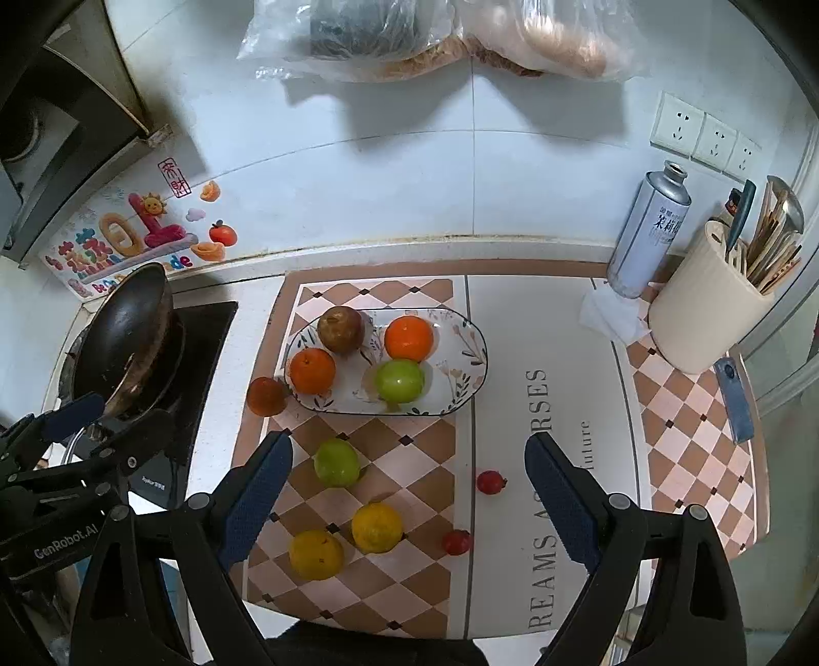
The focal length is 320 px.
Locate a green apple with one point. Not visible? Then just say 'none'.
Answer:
(399, 380)
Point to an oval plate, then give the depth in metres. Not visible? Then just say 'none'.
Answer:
(468, 379), 0.402 m
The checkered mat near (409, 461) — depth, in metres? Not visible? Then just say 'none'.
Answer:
Approximately 0.371 m.
